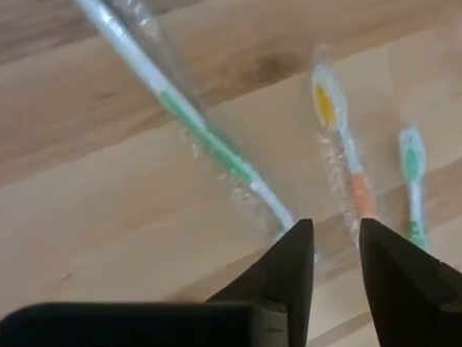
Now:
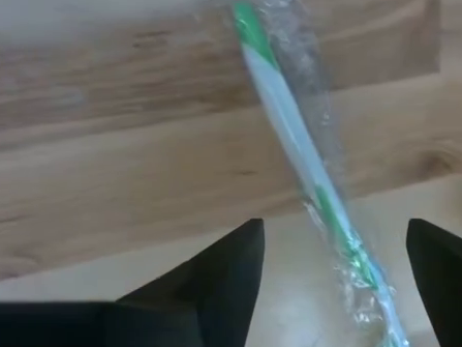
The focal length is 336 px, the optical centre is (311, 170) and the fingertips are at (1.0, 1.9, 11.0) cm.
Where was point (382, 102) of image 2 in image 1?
[208, 18]
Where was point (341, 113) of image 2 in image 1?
[173, 33]
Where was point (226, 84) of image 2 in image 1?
[66, 18]
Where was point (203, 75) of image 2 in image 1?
[41, 13]
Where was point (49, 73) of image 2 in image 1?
out of view
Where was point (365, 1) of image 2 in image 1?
out of view
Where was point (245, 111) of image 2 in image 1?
[89, 40]
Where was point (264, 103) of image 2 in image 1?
[102, 31]
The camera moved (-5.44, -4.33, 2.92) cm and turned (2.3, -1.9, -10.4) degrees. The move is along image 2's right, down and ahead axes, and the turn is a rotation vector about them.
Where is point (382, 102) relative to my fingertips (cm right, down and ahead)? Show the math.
Same point in image 1: (208, 18)
Lens distortion: small
Corrected for the turn = (208, 18) rotated by (-2.3, 1.9, 10.4) degrees = (249, 20)
Parallax in x = 249 - 382 = -133 px
Pixels from centre = 249 - 311 = -62 px
Depth = (focal length * move right - pixels from centre * move ahead) / parallax = (336 * (-5.44) - (-62) * 2.92) / (-133) = (-1827.84 - (-181.04)) / (-133) = -1646.8 / (-133) = 12.4 cm
Right of the camera = (x - centre x) * depth / focal length = (382 - 311) * 12.4 / 336 = 2.6 cm
Down from the camera = (y - centre y) * depth / focal length = (102 - 170) * 12.4 / 336 = -2.5 cm
Offset = (right, down, depth) - fingertips = (2.6, -2.5, 12.4) - (1.0, 1.9, 11.0) = (1.6, -4.4, 1.4) cm
Between the fingers? no
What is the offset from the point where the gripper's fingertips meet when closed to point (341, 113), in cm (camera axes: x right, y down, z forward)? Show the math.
Same point in image 1: (173, 33)
Lens distortion: small
Corrected for the turn = (173, 33) rotated by (-2.3, 1.9, 10.4) degrees = (213, 29)
Parallax in x = 213 - 341 = -128 px
Pixels from centre = 213 - 311 = -98 px
Depth = (focal length * move right - pixels from centre * move ahead) / parallax = (336 * (-5.44) - (-98) * 2.92) / (-128) = (-1827.84 - (-286.16)) / (-128) = -1541.68 / (-128) = 12.0 cm
Right of the camera = (x - centre x) * depth / focal length = (341 - 311) * 12.0 / 336 = 1.1 cm
Down from the camera = (y - centre y) * depth / focal length = (113 - 170) * 12.0 / 336 = -2.0 cm
Offset = (right, down, depth) - fingertips = (1.1, -2.0, 12.0) - (1.0, 1.9, 11.0) = (0.1, -3.9, 1.0) cm
Between the fingers? no
